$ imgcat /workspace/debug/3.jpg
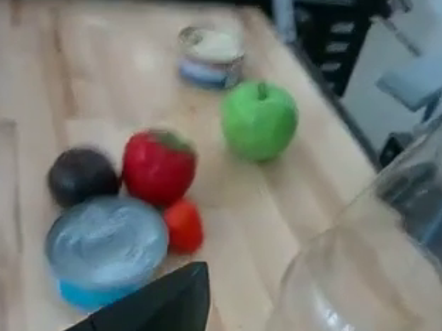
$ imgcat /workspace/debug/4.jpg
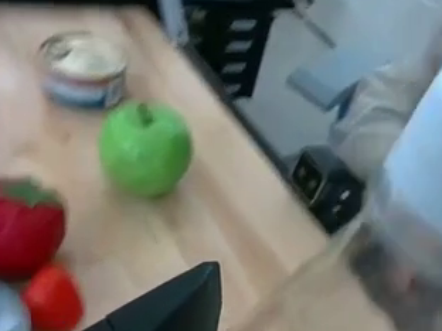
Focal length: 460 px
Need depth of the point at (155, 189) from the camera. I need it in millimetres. 415mm.
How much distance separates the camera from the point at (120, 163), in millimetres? 399mm.
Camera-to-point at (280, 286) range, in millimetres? 386mm.
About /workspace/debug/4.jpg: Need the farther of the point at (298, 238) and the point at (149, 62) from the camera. The point at (149, 62).
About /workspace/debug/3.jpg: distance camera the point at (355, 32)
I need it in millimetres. 872mm.
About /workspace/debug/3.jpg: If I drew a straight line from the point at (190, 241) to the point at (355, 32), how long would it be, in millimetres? 647mm.
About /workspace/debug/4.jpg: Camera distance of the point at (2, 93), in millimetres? 514mm.
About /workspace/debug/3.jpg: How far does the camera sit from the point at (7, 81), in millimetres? 540mm.
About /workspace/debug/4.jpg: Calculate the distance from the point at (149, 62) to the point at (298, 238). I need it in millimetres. 317mm.
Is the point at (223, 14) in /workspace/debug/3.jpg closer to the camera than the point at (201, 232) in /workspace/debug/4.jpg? No.
